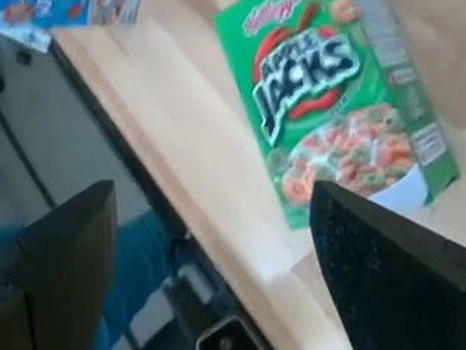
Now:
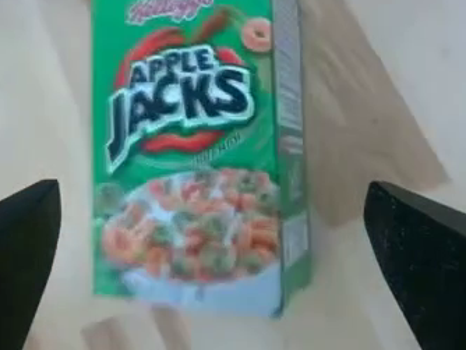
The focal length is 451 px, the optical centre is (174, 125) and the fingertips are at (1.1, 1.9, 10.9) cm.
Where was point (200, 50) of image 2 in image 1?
[305, 35]
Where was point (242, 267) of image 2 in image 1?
[390, 176]
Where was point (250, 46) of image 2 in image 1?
[340, 19]
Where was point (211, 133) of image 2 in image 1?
[334, 89]
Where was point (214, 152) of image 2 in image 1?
[340, 103]
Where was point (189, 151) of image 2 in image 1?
[322, 108]
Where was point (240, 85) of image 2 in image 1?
[342, 49]
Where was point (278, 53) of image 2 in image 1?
[362, 16]
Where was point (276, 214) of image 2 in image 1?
[403, 131]
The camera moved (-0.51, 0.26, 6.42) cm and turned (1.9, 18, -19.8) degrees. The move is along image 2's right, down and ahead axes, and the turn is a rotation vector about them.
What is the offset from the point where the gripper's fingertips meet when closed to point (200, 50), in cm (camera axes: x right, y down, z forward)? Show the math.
Same point in image 1: (305, 35)
Lens distortion: small
Without the rotation = (305, 35) rotated by (-1.9, -18, 19.8) degrees = (181, 78)
Shift in y = 78 − 50 = 28 px
Pixels from centre = 78 − 125 = -47 px
Depth = (focal length × move down − pixels from centre × move ahead) / shift = (451 × 0.26 − (-47) × 6.42) / 28 = (117.26 − (-301.74)) / 28 = 419 / 28 = 15.0 cm
Right of the camera = (x − centre x) × depth / focal length = (200 − 174) × 15.0 / 451 = 0.9 cm
Down from the camera = (y − centre y) × depth / focal length = (50 − 125) × 15.0 / 451 = -2.5 cm
Offset = (right, down, depth) − fingertips = (0.9, -2.5, 15.0) − (1.1, 1.9, 10.9) = (-0.2, -4.4, 4.1) cm
Between the fingers? no
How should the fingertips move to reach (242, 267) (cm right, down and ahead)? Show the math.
Same point in image 1: (390, 176)
Lens distortion: small
Without the rotation = (390, 176) rotated by (-1.9, -18, 19.8) degrees = (208, 228)
Shift in y = 228 − 267 = -39 px
Pixels from centre = 228 − 125 = 103 px
Depth = (focal length × move down − pixels from centre × move ahead) / shift = (451 × 0.26 − 103 × 6.42) / (-39) = (117.26 − 661.26) / (-39) = -544 / (-39) = 13.9 cm
Right of the camera = (x − centre x) × depth / focal length = (242 − 174) × 13.9 / 451 = 2.1 cm
Down from the camera = (y − centre y) × depth / focal length = (267 − 125) × 13.9 / 451 = 4.4 cm
Offset = (right, down, depth) − fingertips = (2.1, 4.4, 13.9) − (1.1, 1.9, 10.9) = (1.0, 2.5, 3.0) cm
Between the fingers? no
